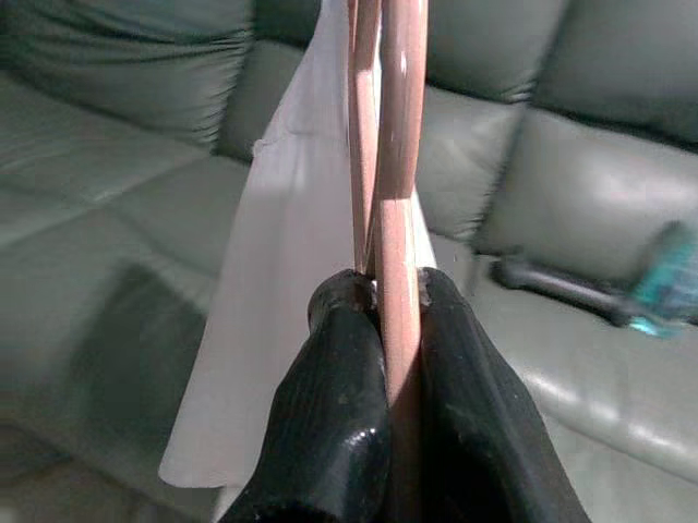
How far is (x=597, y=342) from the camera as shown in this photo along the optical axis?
1.985ft

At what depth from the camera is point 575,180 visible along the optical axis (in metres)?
0.796

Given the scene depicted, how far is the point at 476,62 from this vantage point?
0.815 meters

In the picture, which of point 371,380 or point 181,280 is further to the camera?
point 181,280

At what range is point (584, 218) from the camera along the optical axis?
30.87 inches

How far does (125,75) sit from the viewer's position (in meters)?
0.869

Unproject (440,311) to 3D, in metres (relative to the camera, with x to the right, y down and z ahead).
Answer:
(0.015, 0.009, 0.071)

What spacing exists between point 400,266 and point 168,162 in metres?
0.821

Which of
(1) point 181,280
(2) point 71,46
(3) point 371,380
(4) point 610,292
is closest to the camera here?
(3) point 371,380

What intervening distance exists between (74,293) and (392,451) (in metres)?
0.537

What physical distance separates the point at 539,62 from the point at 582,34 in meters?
0.089

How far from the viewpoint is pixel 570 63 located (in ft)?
2.652

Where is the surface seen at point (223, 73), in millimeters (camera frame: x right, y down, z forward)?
(-252, -364, 876)

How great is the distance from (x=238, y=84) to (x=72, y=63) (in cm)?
34.0

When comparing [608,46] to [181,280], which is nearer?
[181,280]

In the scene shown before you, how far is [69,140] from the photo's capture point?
0.794 meters

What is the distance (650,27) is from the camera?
789 mm

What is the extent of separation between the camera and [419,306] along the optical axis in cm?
7.4

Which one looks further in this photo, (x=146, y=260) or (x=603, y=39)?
(x=603, y=39)

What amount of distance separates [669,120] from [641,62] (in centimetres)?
11.8

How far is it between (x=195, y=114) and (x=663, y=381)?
0.896 m

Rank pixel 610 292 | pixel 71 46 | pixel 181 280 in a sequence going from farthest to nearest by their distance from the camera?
pixel 71 46
pixel 610 292
pixel 181 280

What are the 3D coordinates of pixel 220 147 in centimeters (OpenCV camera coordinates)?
(-25.7, -21.7, 87.9)
